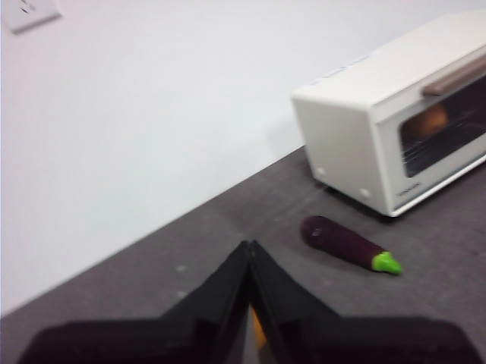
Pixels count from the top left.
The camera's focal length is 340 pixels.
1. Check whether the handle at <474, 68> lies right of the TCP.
yes
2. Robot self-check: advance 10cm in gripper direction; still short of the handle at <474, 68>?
yes
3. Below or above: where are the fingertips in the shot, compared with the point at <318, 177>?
below
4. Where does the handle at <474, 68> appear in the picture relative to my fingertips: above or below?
above
